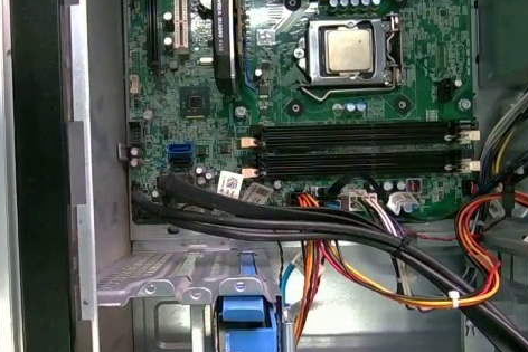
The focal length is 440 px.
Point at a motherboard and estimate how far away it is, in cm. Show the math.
Location: (198, 105)
Opposite edges: (126, 72), (471, 72)
Span in the image = 471 - 126 = 345 px
Physical span ≈ 24.3 cm
Distance = focal length · physical span / span in the image = 440 · 24.3 / 345 = 31.0 cm
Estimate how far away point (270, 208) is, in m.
0.24
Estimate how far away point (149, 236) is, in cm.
32.5
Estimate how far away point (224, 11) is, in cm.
24.3
